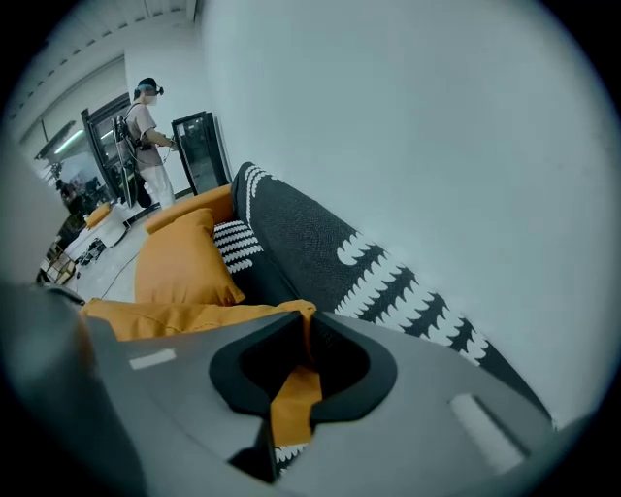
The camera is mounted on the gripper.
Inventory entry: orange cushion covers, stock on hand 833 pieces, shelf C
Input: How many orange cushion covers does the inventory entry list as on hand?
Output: 833 pieces
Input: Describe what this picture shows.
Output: A gripper is in front of orange cushions and black-and-white patterned fabric beside a pale wall, with a person wearing head-mounted gear and a backpack in the background.
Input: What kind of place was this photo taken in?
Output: It is an indoor room with pale walls and a sofa-like piece of furniture covered in patterned fabric.
Input: Tell me how far into the scene the point at [330, 253] sits, measured from the camera. (in metres) Roughly is fine.
Output: Roughly 0.29 meters
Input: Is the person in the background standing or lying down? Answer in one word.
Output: Standing
Input: camera to the white wall at [408, 127] distance pls
(in metres) Roughly is fine.
Output: Roughly 0.14 meters
Input: What is the depth value of the spot at [370, 163] in metres? Roughly is fine.
Output: Roughly 0.21 meters
